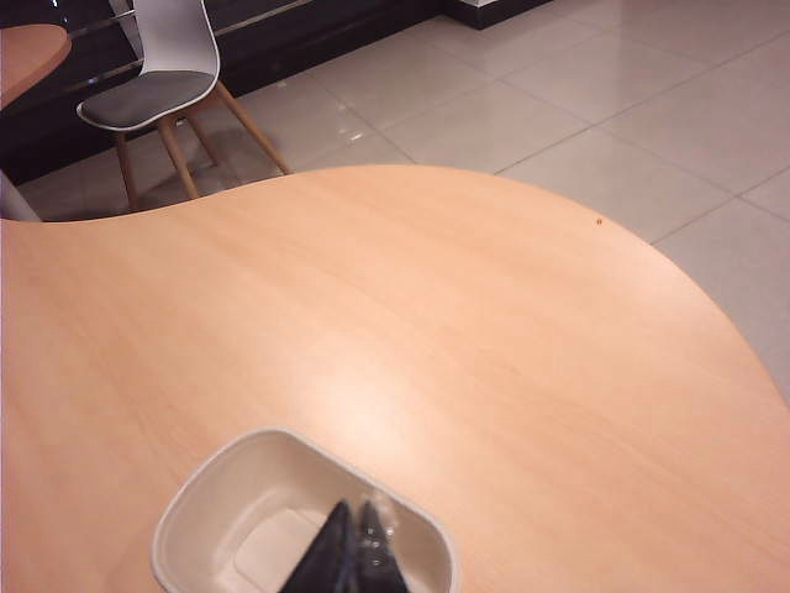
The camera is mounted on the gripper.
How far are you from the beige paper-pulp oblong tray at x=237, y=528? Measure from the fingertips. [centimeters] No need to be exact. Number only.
34
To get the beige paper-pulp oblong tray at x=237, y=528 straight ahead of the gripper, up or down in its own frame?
down
